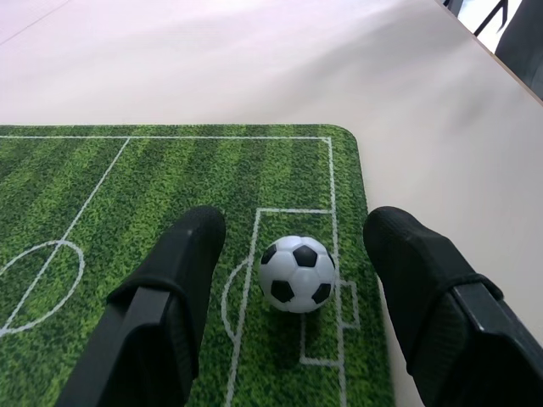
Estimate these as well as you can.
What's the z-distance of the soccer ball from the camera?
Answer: 9.6 centimeters
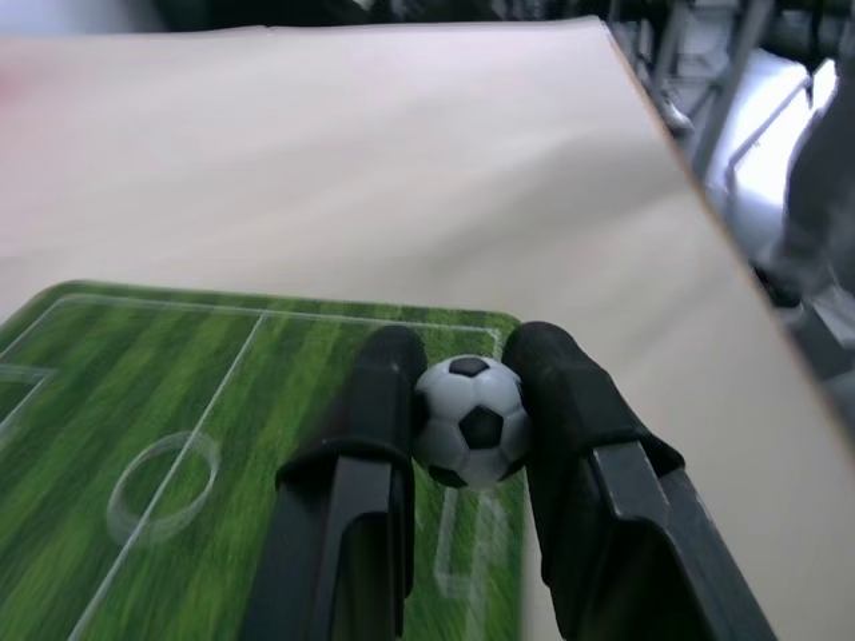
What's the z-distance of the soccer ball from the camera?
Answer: 7.9 centimeters
